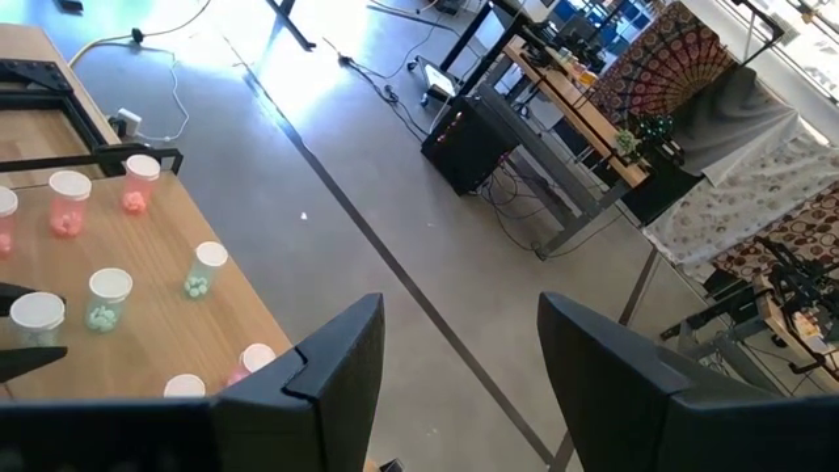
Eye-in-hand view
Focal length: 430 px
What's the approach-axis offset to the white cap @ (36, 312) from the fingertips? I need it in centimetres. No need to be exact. 14 cm.
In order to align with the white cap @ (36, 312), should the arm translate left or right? Looks like left.
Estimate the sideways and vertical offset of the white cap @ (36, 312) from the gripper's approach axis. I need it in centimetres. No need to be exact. Move the gripper 26 cm left and 9 cm down.
